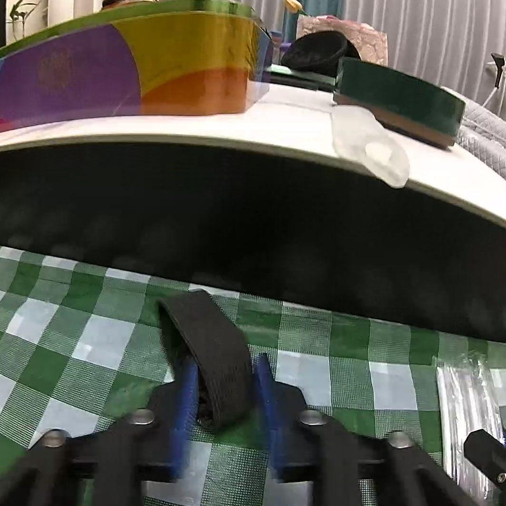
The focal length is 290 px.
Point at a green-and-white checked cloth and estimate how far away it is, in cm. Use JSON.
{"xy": [2, 346], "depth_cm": 14.5}
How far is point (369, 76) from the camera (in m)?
0.190
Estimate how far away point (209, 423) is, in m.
0.127
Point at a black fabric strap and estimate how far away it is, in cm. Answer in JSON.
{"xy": [195, 327], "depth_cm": 12.2}
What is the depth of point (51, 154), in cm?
13.8
